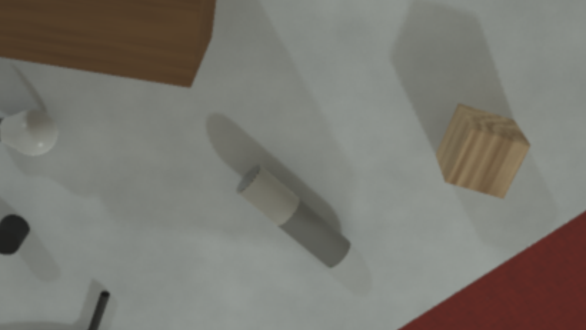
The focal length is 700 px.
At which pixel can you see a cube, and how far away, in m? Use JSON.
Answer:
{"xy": [482, 150], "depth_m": 0.319}

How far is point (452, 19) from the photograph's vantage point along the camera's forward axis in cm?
32.2

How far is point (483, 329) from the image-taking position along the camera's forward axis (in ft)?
4.02

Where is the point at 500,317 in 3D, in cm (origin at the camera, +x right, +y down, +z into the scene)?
(35.9, 26.4, 121.2)

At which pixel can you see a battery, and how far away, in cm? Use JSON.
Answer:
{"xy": [293, 216], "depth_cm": 35.2}

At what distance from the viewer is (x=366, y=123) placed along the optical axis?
347 mm

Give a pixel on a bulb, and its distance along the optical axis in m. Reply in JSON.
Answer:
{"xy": [20, 130], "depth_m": 0.329}

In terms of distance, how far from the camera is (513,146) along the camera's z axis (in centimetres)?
31.8

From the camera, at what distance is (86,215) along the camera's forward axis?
37.5 centimetres

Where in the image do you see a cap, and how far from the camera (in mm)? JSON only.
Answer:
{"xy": [9, 235], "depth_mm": 363}

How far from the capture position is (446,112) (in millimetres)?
343

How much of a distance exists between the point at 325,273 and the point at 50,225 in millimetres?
151

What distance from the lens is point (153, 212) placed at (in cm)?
37.3

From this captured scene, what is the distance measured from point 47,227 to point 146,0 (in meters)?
0.17

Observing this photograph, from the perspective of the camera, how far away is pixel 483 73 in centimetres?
33.3

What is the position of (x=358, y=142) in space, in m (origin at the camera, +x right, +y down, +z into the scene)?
(0.033, -0.012, 0.351)
